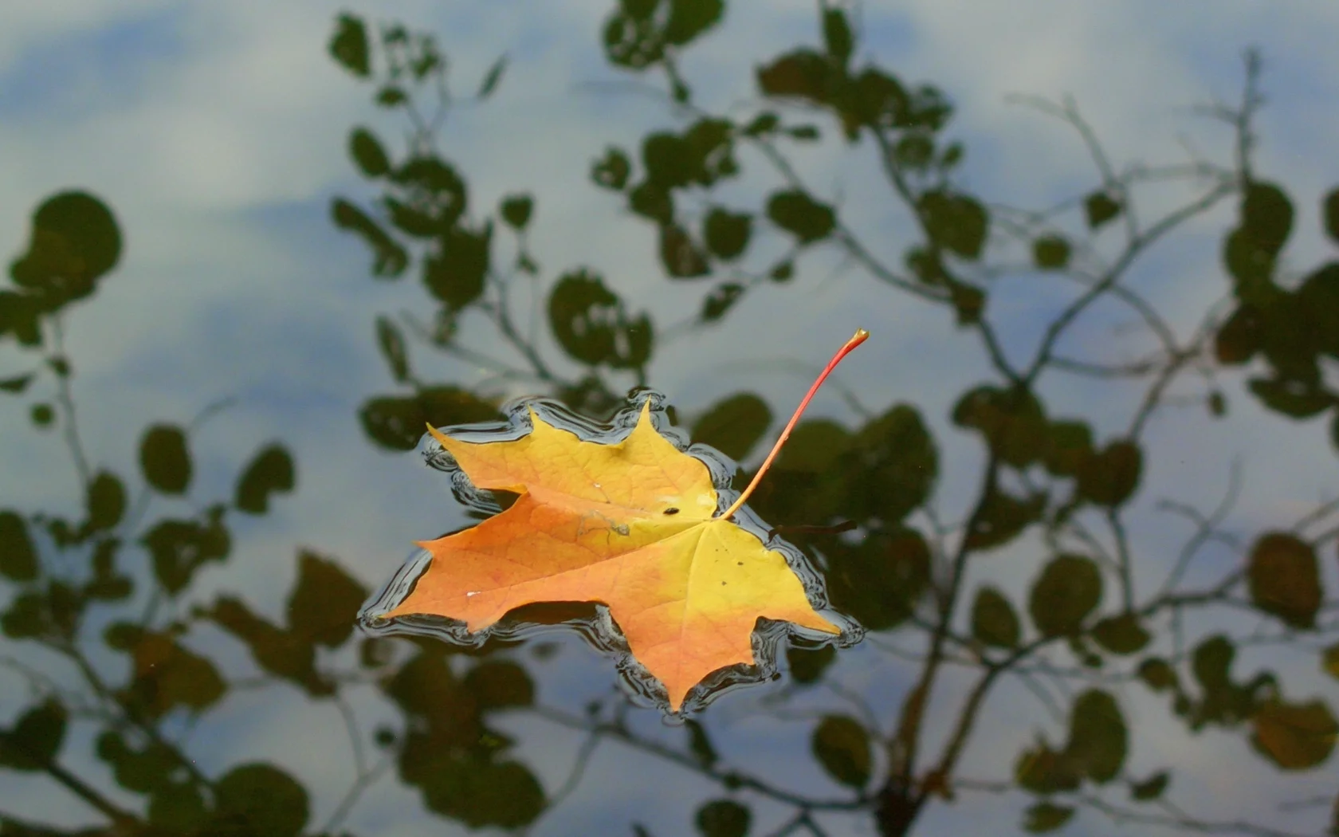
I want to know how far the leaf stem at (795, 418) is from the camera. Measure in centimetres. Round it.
35 cm
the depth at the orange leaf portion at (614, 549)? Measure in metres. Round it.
0.30 m
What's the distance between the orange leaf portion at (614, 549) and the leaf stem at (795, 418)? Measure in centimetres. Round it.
7 cm
